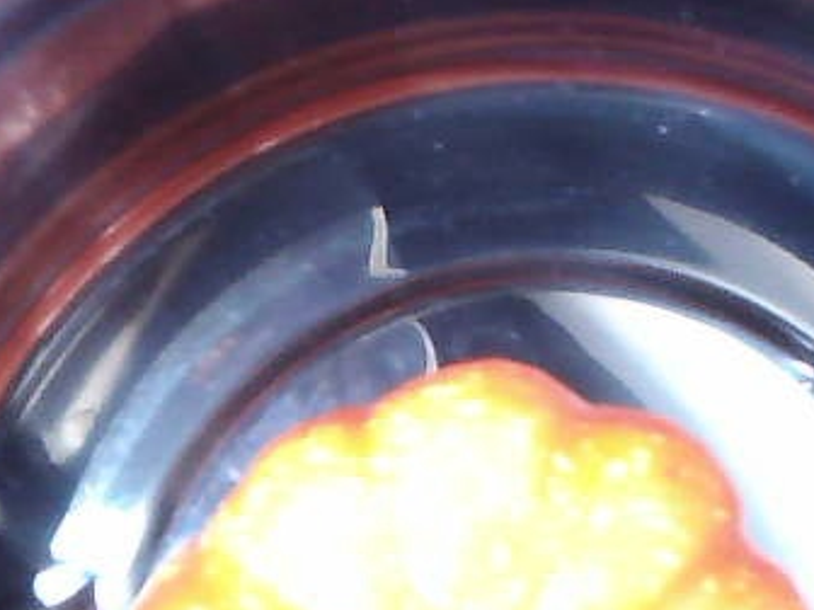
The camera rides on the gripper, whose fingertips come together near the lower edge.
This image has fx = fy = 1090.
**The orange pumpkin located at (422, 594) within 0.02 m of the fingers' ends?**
no

